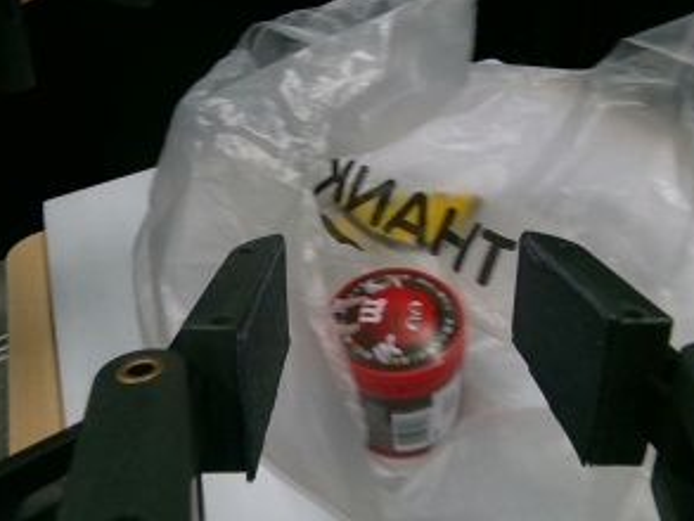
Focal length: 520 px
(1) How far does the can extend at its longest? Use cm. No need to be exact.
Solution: 9
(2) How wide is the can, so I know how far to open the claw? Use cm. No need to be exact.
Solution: 5
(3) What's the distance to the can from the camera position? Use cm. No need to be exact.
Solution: 23
